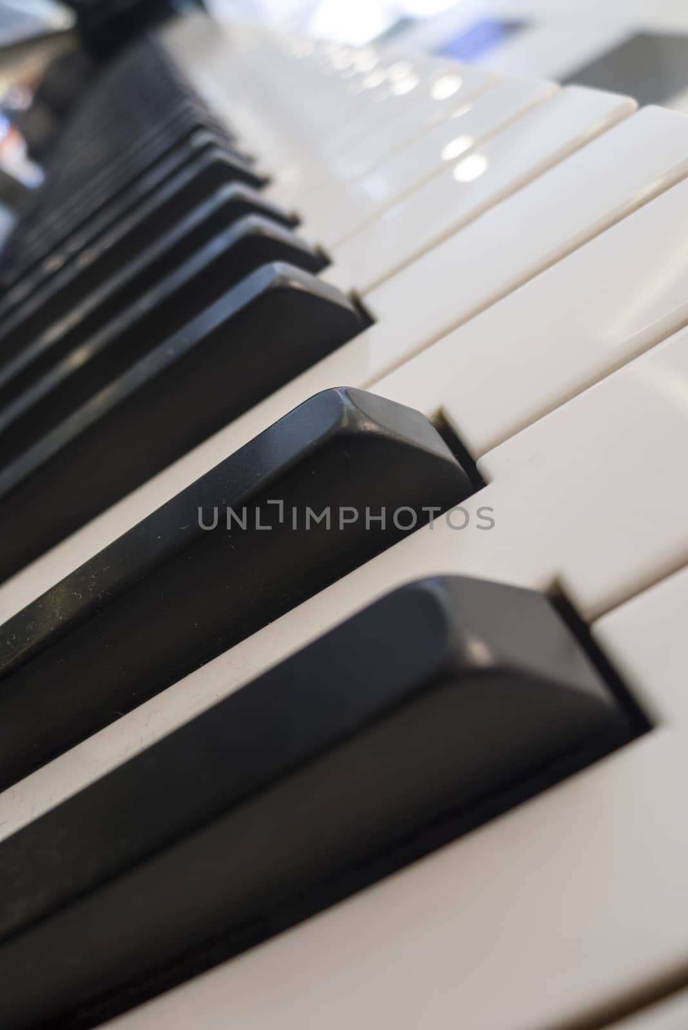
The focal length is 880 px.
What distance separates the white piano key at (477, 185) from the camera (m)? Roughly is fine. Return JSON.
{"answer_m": 0.12}
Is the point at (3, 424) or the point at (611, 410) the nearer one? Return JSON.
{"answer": "point at (611, 410)"}
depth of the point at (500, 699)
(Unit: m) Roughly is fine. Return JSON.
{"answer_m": 0.07}
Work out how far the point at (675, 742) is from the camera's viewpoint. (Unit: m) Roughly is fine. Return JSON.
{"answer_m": 0.07}
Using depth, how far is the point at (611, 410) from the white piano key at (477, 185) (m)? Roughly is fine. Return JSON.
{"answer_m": 0.05}
